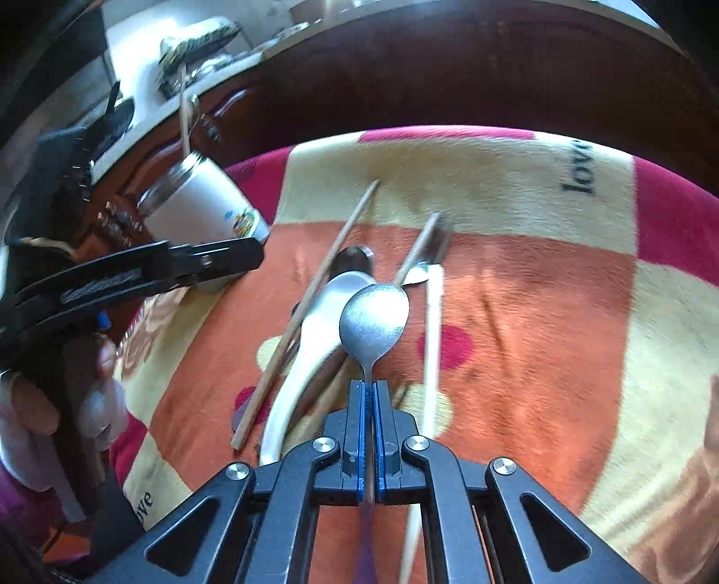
Q1. Determine whether the spot at (349, 525) is located at a distance greater than 0.3 meters from the camera. Reply YES or NO.
A1. NO

Q2. Say how far the spot at (223, 294) is from the spot at (579, 222). In metres, please. A rough figure will do.
A2. approx. 0.32 meters

Q3. Compare the depth of the spot at (180, 498) and the spot at (223, 294). Which is farther?
A3. the spot at (223, 294)

Q4. Depth to the spot at (353, 342), please. In metres, please. A rough figure will do.
A4. approx. 0.13 meters

Q5. Depth estimate for the spot at (296, 152), please. In metres, please. A rough figure will do.
A5. approx. 0.27 meters

